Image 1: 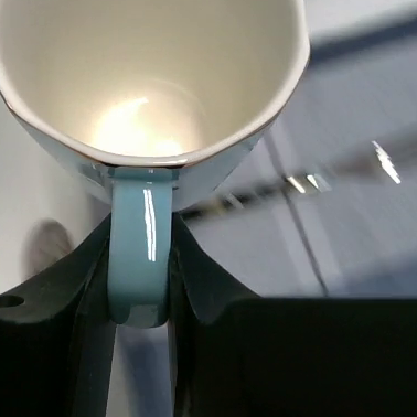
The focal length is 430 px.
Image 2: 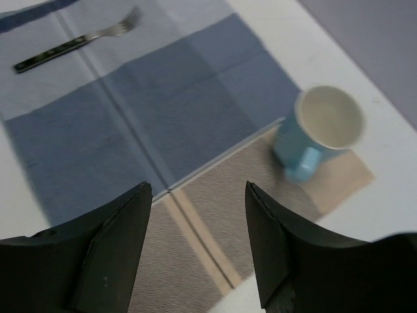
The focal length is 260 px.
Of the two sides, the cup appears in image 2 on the right.
